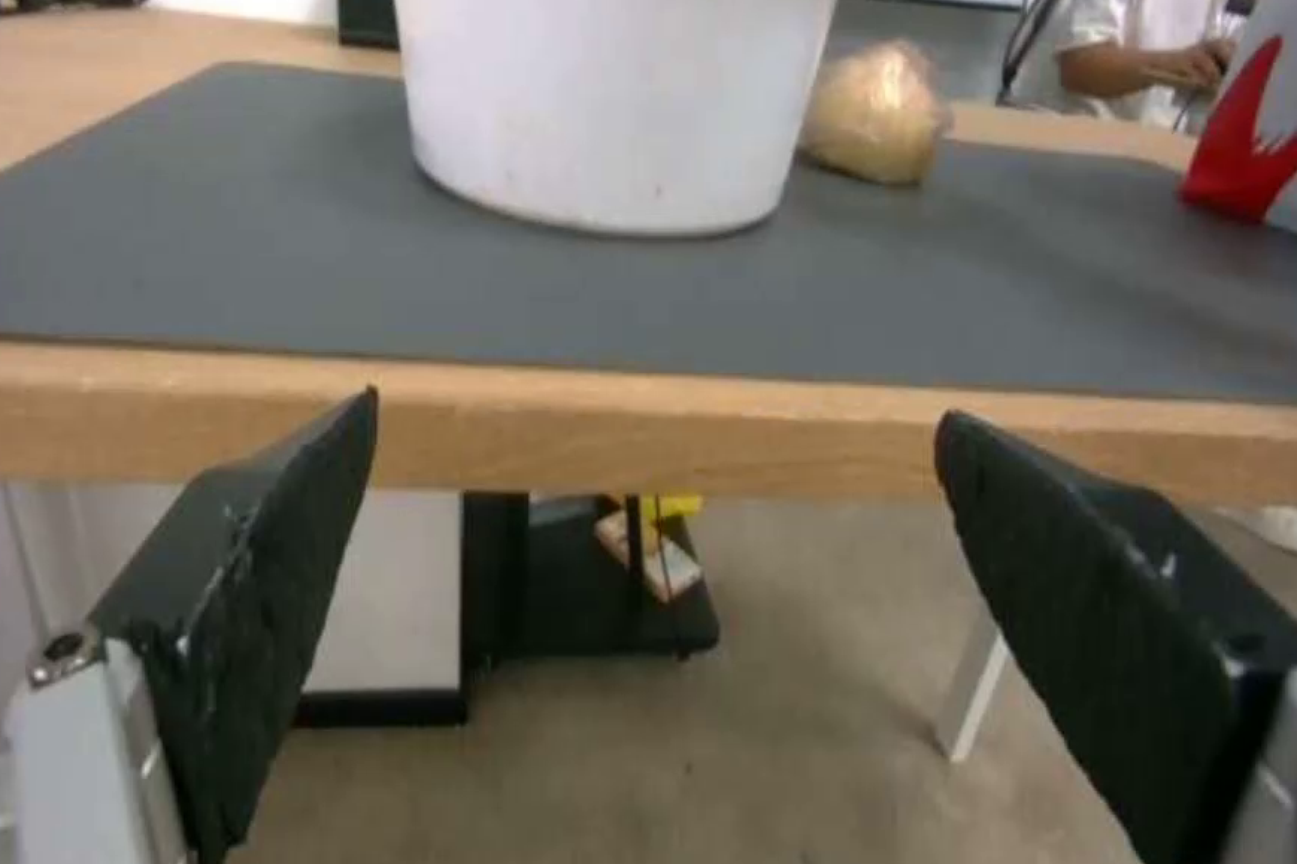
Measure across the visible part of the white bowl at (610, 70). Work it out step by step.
True span: about 18.7 cm
Edge pixels: (400, 39), (806, 99)
Span in pixels = sqrt((806 - 400)^2 + (99 - 39)^2) = 410 px
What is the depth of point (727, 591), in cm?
144.5
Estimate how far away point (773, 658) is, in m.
1.32
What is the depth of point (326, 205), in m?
0.32
